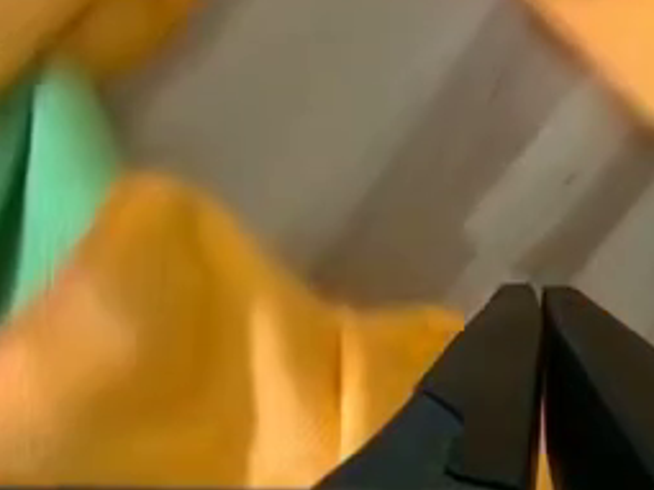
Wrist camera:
The spot at (x=452, y=209) — depth? I need it in metres.
roughly 0.290m
Checking: how far is the spot at (x=396, y=101) from my camera right now? I need it in metres.
roughly 0.289m
Compare the depth of the spot at (x=498, y=91) and the spot at (x=178, y=365); which is closer to the camera?
the spot at (x=178, y=365)
